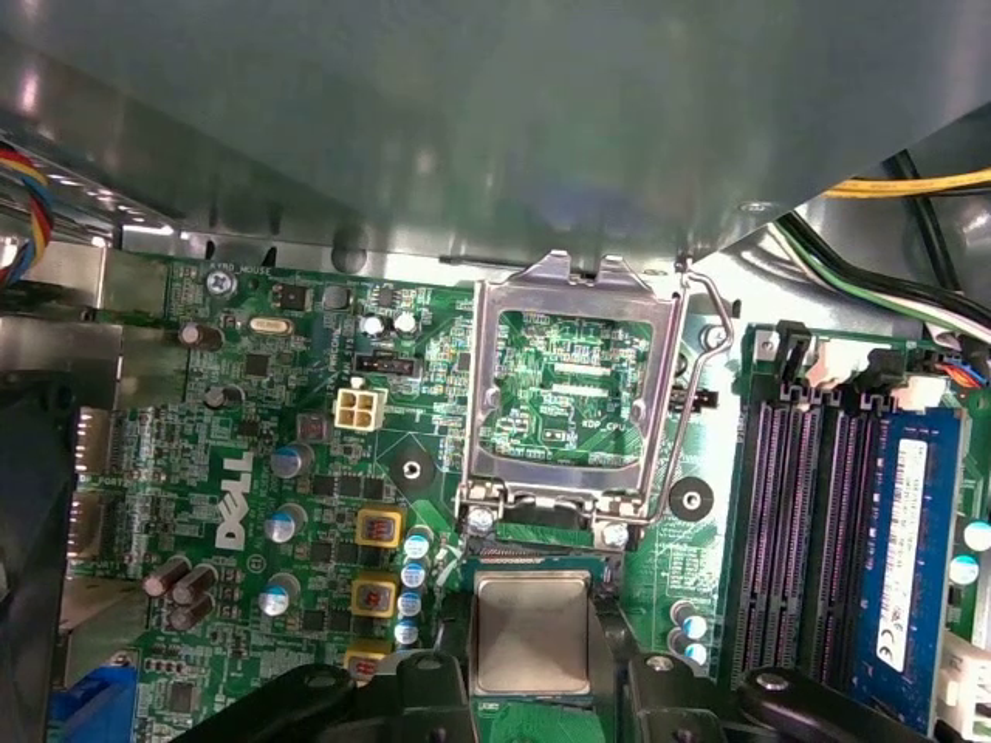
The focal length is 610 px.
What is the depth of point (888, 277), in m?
0.163
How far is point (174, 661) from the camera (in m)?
0.163
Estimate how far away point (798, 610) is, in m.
0.161
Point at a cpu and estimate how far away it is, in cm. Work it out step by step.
Location: (530, 627)
Endpoints: (531, 571), (531, 697)
Span in the image = 697 - 571 = 126 px
Physical span ~ 3.0 cm
Distance from the camera = focal length * physical span / span in the image = 610 * 3.0 / 126 = 14.5 cm
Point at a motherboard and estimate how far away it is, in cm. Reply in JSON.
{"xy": [312, 463], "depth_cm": 16.3}
